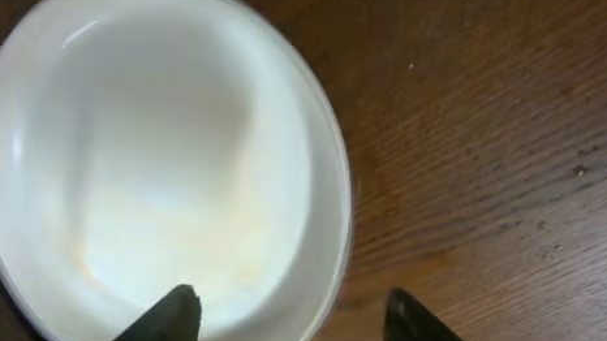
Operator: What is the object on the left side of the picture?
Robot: A white plate or shallow dish
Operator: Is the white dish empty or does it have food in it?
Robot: Empty
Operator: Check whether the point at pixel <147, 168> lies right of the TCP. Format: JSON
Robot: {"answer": false}
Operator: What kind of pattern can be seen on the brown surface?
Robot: It has a wood grain pattern of dark streaks running diagonally.
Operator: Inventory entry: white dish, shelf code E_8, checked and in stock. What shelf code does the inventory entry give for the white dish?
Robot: The shelf code for the white dish is E_8.
